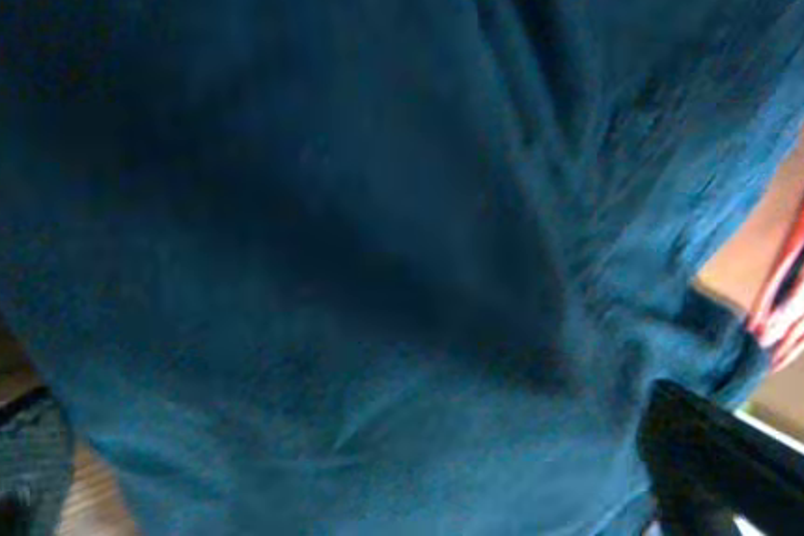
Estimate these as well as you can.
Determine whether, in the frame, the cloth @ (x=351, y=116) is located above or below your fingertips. Above
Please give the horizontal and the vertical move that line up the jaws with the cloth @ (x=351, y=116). Left: 0.0 in / up: 1.6 in
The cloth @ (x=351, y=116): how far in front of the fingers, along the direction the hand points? 1.0 in
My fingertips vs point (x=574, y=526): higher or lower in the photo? Higher
